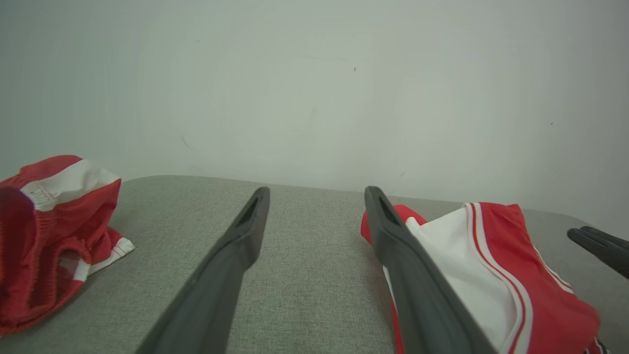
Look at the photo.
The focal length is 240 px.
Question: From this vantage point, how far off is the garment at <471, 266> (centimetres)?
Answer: approx. 19.0 cm

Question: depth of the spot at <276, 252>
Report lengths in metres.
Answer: approx. 0.274 m

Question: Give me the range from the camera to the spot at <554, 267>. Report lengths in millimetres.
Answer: approx. 308 mm

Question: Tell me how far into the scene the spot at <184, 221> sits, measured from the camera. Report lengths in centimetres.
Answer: approx. 31.3 cm

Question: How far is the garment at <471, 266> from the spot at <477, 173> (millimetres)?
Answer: approx. 536 mm

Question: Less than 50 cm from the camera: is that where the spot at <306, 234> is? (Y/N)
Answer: Y

